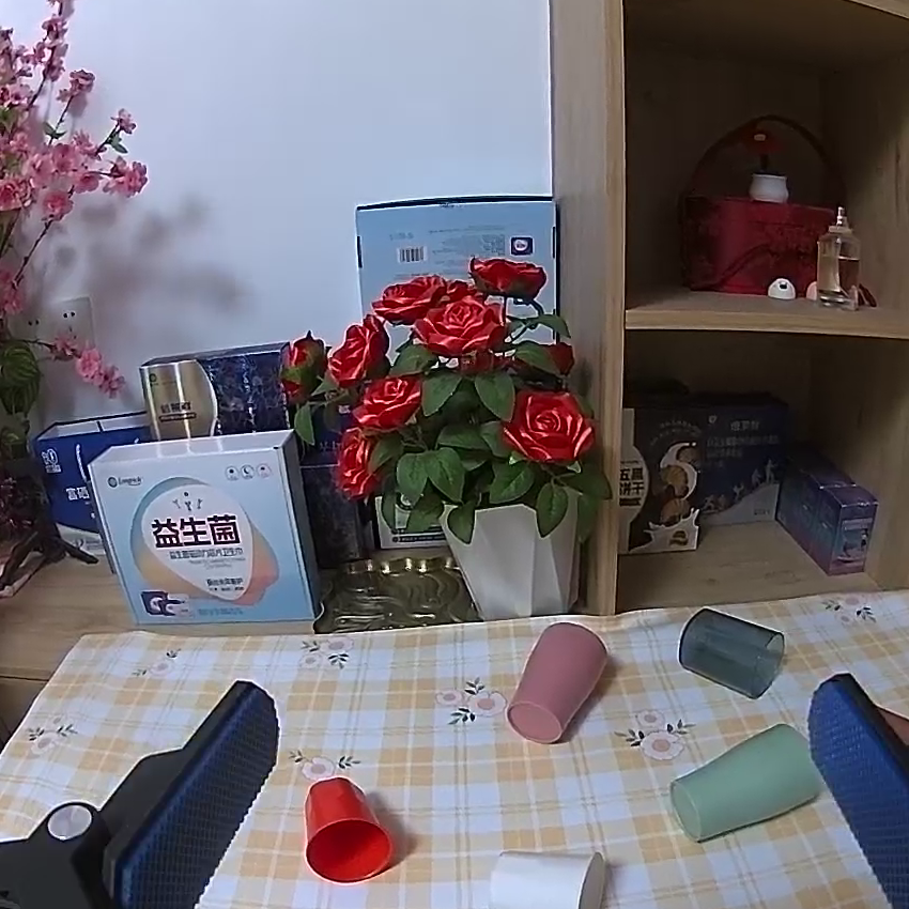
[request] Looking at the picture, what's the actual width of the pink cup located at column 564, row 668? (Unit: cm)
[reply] About 6.5 cm across.
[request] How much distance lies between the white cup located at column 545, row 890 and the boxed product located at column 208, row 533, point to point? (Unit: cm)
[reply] Straight line: 59.2 cm.
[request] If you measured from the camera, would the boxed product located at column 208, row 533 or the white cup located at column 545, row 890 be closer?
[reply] The white cup is closer.
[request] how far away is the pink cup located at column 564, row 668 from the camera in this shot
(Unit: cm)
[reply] It's roughly 58.9 cm from the lens.
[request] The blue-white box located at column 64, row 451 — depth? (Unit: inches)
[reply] Its depth is about 34.0 in.
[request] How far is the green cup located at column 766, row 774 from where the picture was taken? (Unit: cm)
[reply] 45.2 cm.
